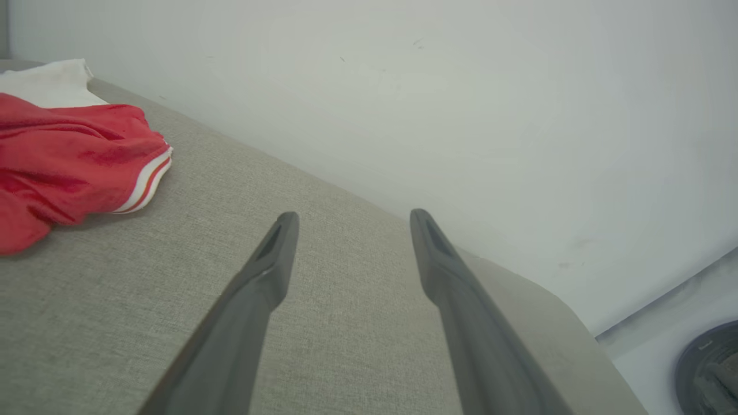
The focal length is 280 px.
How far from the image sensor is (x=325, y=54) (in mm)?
511

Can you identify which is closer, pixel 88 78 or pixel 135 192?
pixel 135 192

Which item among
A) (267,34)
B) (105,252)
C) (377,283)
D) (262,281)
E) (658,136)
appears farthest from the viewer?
(658,136)

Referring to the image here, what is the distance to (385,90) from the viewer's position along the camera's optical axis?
0.550m

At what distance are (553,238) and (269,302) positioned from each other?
35.36 inches

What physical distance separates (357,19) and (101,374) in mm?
548

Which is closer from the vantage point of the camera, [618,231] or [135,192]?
[135,192]

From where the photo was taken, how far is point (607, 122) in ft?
2.016

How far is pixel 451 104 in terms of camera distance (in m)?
0.571

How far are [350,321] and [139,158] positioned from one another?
0.234 metres

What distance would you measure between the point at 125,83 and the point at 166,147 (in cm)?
41.0

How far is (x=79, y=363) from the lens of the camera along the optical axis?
0.146 m

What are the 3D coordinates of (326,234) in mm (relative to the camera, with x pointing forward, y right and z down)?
(341, -49, 42)

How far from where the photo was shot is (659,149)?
65.8cm

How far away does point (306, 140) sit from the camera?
0.596 m

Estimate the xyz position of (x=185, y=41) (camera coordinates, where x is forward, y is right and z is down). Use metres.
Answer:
(0.488, -0.321, -0.282)

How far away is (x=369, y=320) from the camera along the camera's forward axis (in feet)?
0.897

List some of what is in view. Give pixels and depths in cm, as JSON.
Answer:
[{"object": "garment", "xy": [69, 161], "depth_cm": 18.4}]
